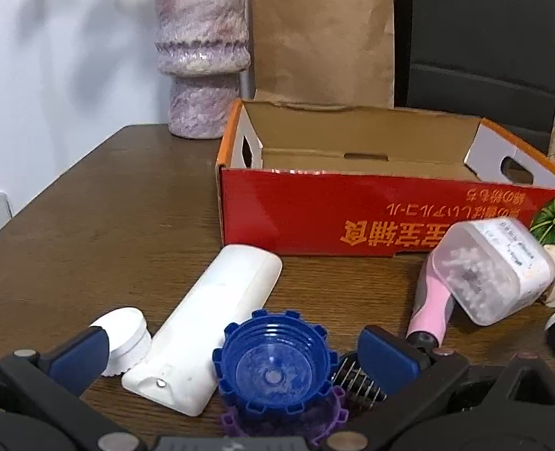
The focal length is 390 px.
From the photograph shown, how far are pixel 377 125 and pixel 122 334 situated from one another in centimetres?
40.2

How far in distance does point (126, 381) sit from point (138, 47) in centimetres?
57.8

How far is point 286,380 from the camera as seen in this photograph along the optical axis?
0.16 m

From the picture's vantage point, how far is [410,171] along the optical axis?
468mm

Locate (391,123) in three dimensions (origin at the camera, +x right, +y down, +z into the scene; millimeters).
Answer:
(148, -130, 475)

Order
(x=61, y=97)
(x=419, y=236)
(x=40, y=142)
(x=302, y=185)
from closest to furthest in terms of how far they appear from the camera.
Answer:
(x=302, y=185) → (x=419, y=236) → (x=61, y=97) → (x=40, y=142)

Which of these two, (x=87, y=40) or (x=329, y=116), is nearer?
(x=329, y=116)

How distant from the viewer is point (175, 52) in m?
0.47

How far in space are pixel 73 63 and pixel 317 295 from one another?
2.025 feet

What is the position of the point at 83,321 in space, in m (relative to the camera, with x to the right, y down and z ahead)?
(-0.123, 0.062, 0.223)

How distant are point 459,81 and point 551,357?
0.40 m

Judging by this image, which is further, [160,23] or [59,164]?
[59,164]

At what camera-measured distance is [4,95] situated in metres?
0.62

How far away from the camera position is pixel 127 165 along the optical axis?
1.492ft

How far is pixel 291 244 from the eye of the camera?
0.952 ft

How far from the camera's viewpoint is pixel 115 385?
0.18 m

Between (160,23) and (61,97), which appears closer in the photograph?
(160,23)

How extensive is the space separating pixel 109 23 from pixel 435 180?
584mm

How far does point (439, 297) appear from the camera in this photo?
0.743 ft

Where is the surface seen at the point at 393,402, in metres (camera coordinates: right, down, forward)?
(0.026, 0.037, 0.075)

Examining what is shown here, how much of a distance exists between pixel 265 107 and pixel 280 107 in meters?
0.02

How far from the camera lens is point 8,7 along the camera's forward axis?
1.736ft

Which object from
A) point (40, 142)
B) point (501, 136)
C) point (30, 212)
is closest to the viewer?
point (30, 212)
